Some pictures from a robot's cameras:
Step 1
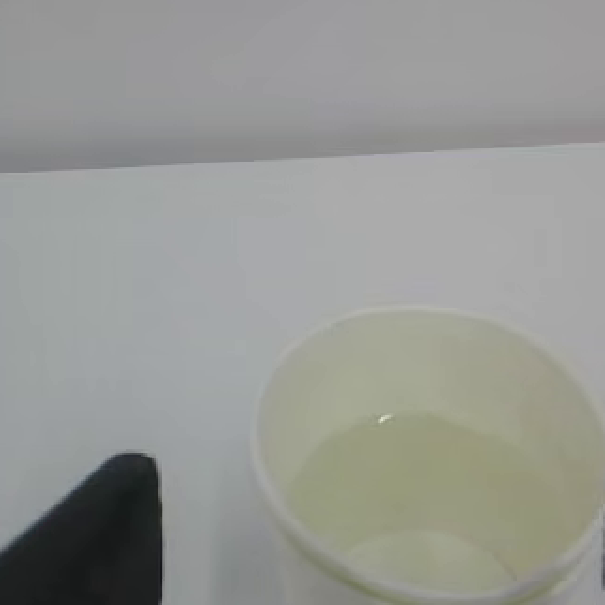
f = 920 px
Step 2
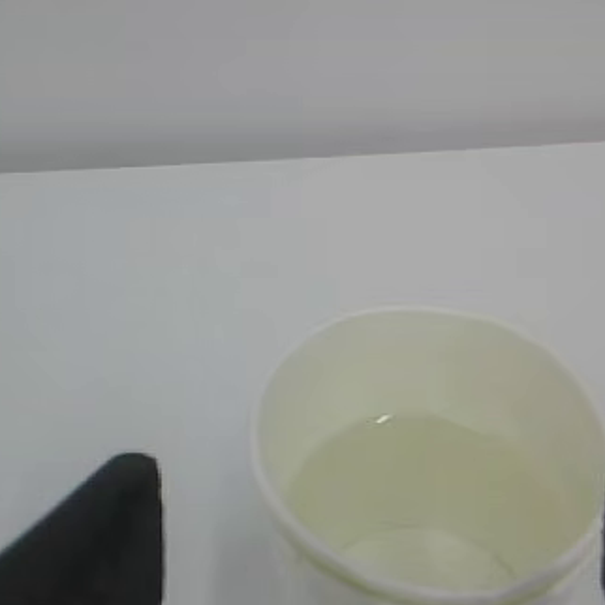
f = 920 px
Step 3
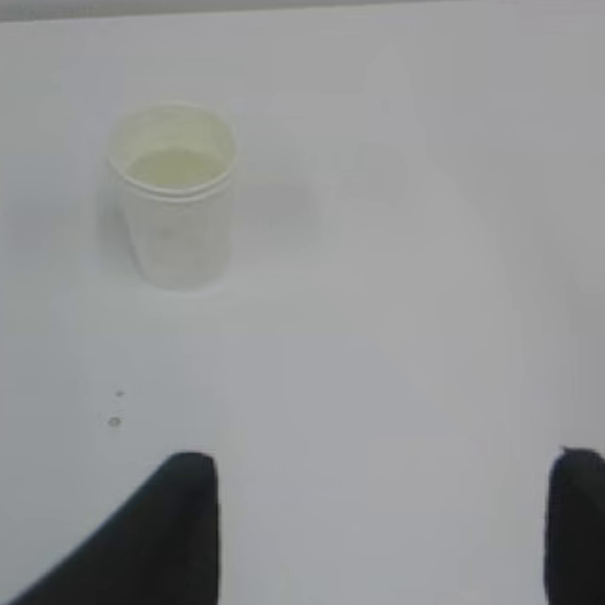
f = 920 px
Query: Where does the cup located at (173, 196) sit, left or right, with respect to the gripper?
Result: Left
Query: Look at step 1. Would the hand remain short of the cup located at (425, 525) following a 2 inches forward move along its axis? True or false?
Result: True
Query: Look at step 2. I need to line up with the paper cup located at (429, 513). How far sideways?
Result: 0.5 inches right
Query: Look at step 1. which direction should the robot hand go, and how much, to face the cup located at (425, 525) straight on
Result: 0.5 inches right, 2.5 inches down
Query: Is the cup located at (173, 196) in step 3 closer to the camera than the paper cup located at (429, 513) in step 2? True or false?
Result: False
